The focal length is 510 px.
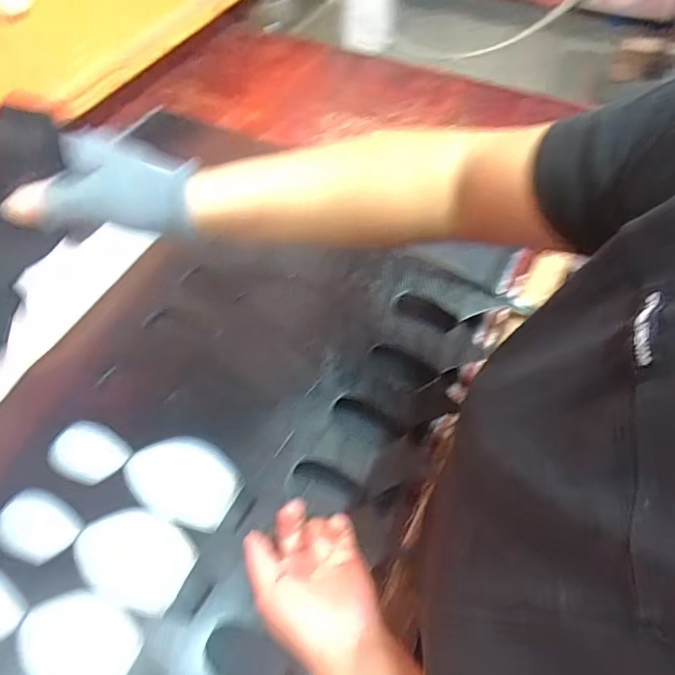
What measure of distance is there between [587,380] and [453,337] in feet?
0.964

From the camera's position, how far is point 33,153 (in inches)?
11.72

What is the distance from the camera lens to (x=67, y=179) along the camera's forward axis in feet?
1.033

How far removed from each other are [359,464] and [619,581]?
10.99 inches

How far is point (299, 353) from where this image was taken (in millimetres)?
505

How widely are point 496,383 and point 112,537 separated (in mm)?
327

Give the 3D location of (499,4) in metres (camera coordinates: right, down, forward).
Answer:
(0.694, -1.431, 2.169)

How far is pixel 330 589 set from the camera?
35.9 cm

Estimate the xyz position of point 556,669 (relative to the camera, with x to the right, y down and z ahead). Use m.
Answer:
(0.078, 0.119, 0.187)

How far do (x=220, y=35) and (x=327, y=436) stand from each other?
781 millimetres

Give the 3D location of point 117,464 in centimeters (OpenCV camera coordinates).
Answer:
(-19.3, 11.0, 44.6)

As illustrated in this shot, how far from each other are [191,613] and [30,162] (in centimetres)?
33.6

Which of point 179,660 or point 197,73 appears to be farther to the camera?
point 197,73

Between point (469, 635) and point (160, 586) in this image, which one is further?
point (160, 586)

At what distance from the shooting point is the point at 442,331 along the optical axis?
524 millimetres

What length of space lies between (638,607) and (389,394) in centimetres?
31.7

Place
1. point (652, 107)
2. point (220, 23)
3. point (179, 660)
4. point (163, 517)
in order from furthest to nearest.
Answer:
point (220, 23), point (163, 517), point (179, 660), point (652, 107)

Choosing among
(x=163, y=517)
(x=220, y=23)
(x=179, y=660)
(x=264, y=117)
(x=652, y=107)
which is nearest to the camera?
(x=652, y=107)

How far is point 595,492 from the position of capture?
210 millimetres

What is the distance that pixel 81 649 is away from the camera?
0.374 m

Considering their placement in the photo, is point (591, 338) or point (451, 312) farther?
point (451, 312)

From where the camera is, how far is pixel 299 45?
0.879m

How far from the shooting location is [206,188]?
336 millimetres
